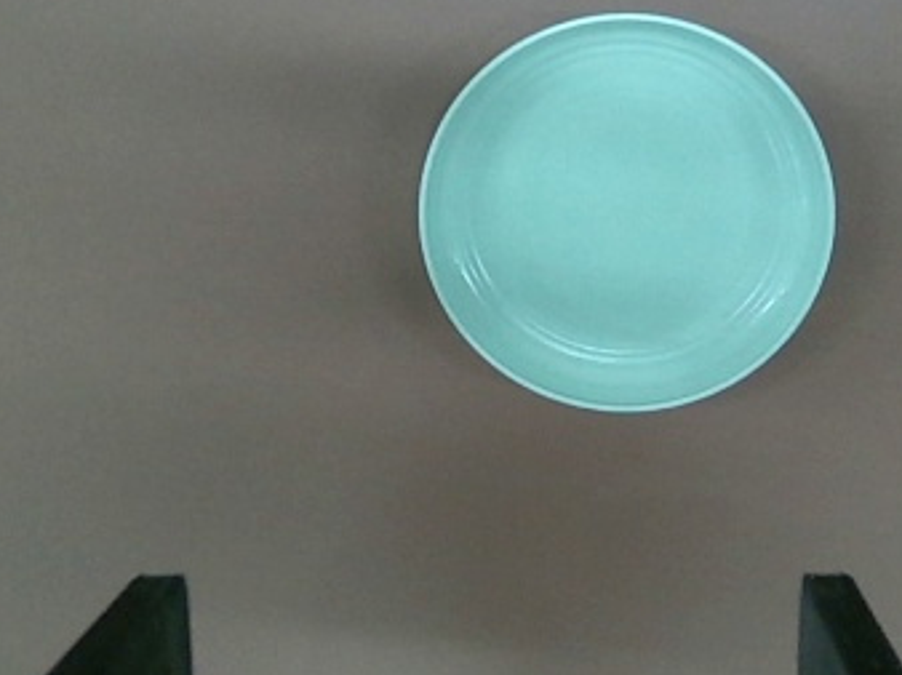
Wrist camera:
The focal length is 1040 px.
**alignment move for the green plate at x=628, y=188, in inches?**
1.6in to the right, 1.6in up

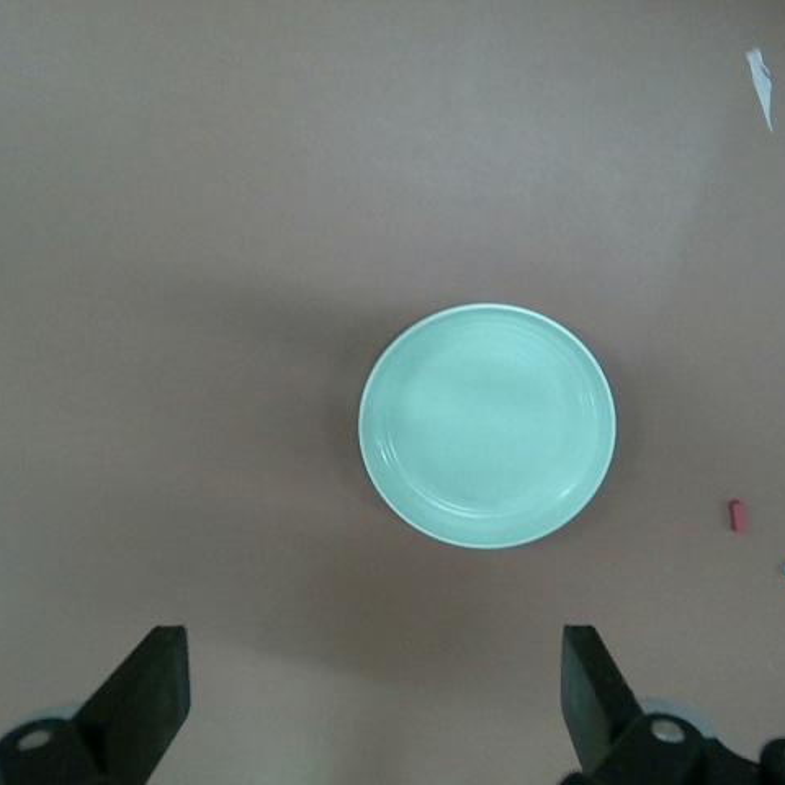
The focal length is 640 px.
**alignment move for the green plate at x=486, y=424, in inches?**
2.6in to the right, 0.5in up

